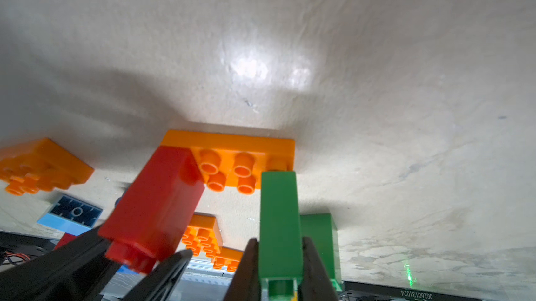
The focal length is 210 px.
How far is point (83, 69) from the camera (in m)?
0.09
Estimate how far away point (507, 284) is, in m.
0.24
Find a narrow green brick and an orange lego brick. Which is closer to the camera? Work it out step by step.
Narrow green brick: pixel (281, 256), depth ≈ 7.4 cm
Orange lego brick: pixel (232, 158), depth ≈ 10.3 cm
Depths: 7.4 < 10.3
Closer to the camera: narrow green brick
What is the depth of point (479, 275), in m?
0.22
